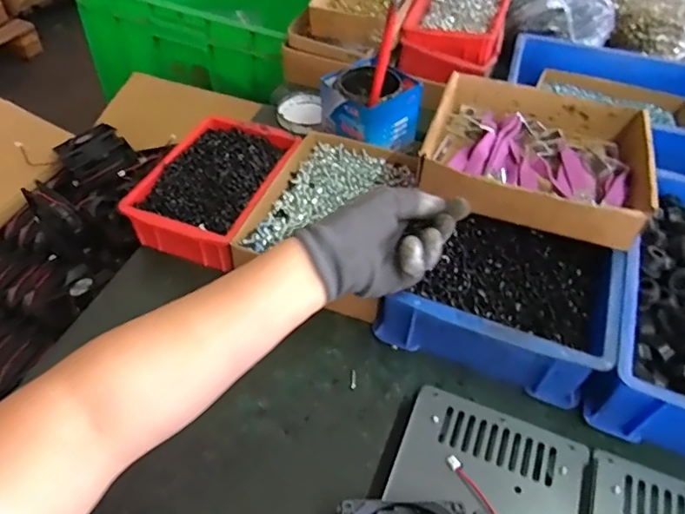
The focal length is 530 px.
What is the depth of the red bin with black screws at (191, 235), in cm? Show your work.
Endpoints: (238, 120), (166, 253)
True span ≈ 17.6 cm
Span in pixels = sqrt((238 - 166)^2 + (253 - 120)^2) = 151 px
Distance from the camera = focal length * true span / span in pixels = 530 * 17.6 / 151 = 61.8 cm
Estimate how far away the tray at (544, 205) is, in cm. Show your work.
Endpoints: (422, 142), (657, 202)
True span ≈ 25.7 cm
Span in pixels = sqrt((657 - 422)^2 + (202 - 142)^2) = 243 px
Distance from the camera = focal length * true span / span in pixels = 530 * 25.7 / 243 = 56.1 cm
